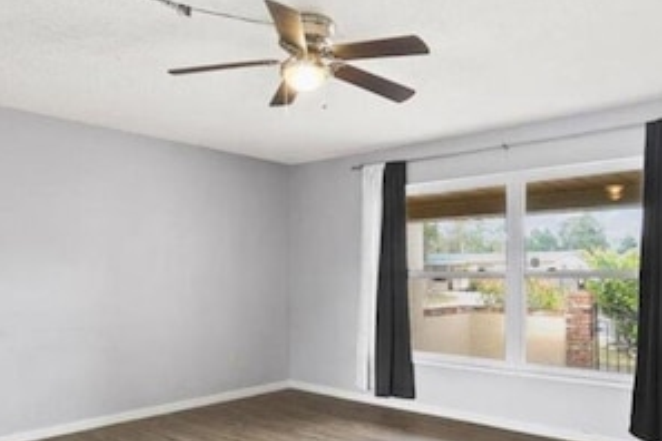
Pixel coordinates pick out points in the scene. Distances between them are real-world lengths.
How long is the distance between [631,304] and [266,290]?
3.52 metres

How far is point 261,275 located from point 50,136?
244cm

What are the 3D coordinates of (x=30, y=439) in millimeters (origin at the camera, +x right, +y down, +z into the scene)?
(-2266, 1668, 4394)

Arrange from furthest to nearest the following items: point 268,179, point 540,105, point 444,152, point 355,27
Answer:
1. point 268,179
2. point 444,152
3. point 540,105
4. point 355,27

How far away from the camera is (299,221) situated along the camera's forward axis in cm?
656

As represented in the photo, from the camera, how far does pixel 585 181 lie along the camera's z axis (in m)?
4.64

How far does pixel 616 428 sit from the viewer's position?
421cm

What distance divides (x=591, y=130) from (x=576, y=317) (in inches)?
55.9

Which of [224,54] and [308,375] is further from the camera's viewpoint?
[308,375]

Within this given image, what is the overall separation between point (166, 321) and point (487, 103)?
331 centimetres

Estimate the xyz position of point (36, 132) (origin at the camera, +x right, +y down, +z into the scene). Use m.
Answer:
(-2.25, -0.64, 4.71)

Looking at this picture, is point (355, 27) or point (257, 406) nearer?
point (355, 27)

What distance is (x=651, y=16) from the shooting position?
2967 mm

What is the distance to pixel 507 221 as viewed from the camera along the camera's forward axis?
501 cm

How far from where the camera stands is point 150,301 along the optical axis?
5327mm

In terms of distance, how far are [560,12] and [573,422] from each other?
300 centimetres

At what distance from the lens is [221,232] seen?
5970mm

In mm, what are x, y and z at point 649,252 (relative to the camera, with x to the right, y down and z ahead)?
(2185, 240, 4111)

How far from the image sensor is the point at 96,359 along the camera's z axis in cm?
489

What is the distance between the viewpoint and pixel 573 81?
3.88 metres

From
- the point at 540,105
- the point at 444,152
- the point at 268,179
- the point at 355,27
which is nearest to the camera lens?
the point at 355,27

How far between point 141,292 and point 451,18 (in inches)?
141

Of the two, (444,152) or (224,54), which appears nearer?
(224,54)
